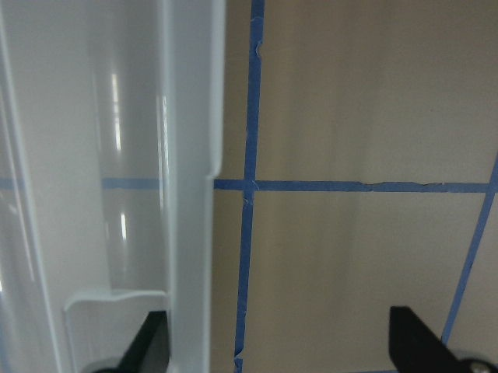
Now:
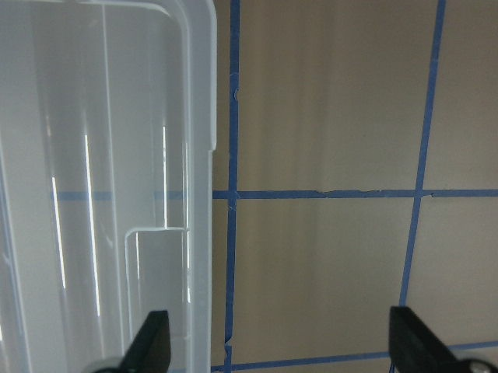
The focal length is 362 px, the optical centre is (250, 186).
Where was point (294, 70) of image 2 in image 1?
[343, 14]
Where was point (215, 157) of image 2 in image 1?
[227, 135]
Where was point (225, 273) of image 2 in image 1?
[237, 279]
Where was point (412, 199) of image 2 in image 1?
[483, 195]
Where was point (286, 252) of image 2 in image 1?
[315, 256]
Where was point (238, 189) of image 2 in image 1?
[257, 178]
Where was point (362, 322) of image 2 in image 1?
hidden
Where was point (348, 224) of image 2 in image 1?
[397, 225]
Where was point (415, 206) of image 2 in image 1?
[485, 203]
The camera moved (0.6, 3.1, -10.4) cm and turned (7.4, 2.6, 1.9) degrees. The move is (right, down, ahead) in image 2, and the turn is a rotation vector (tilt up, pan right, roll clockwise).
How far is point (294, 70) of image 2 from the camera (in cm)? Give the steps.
In image 1: (343, 14)
Lens distortion: small
Without the rotation = (343, 14) rotated by (-7.4, -2.6, -1.9) degrees = (317, 67)
Shift in x = 317 - 294 = 23 px
Pixels from centre = 317 - 250 = 67 px
Depth = (focal length * move right - pixels from centre * move ahead) / shift = (362 * 0.6 - 67 * (-10.4)) / 23 = (217.2 - (-696.8)) / 23 = 914 / 23 = 39.7 cm
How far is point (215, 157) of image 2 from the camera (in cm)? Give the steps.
In image 1: (227, 135)
Lens distortion: small
Without the rotation = (227, 135) rotated by (-7.4, -2.6, -1.9) degrees = (210, 183)
Shift in y = 183 - 157 = 26 px
Pixels from centre = 183 - 186 = -3 px
Depth = (focal length * move down - pixels from centre * move ahead) / shift = (362 * 3.1 - (-3) * (-10.4)) / 26 = (1122.2 - 31.2) / 26 = 1091 / 26 = 42.0 cm
